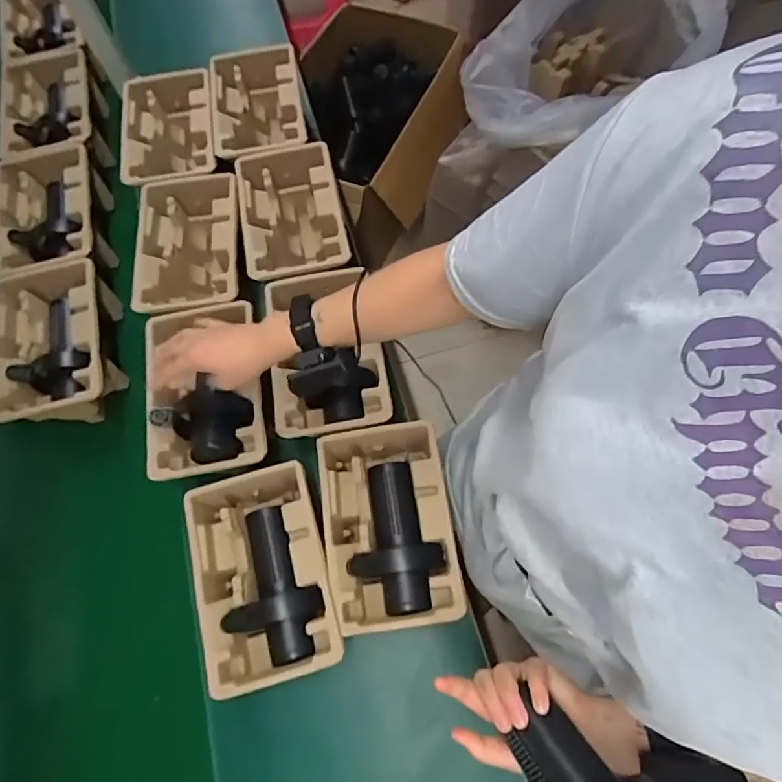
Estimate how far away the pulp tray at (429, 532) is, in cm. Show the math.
Opposite edges: (368, 428), (404, 629)
Physical size ≈ 25.3 cm
Apparent size = sqrt((404 - 368)^2 + (629 - 428)^2) = 204 px
Focal length ≈ 500 px
Depth = focal length * physical size / apparent size = 500 * 25.3 / 204 = 62.0 cm
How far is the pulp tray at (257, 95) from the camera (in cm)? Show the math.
Opposite edges: (246, 51), (261, 150)
Physical size ≈ 17.3 cm
Apparent size = sqrt((261 - 246)^2 + (150 - 51)^2) = 100 px
Depth = focal length * physical size / apparent size = 500 * 17.3 / 100 = 86.5 cm
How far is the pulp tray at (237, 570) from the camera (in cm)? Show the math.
Opposite edges: (234, 477), (279, 684)
Physical size ≈ 25.7 cm
Apparent size = sqrt((279 - 234)^2 + (684 - 477)^2) = 212 px
Depth = focal length * physical size / apparent size = 500 * 25.7 / 212 = 60.6 cm
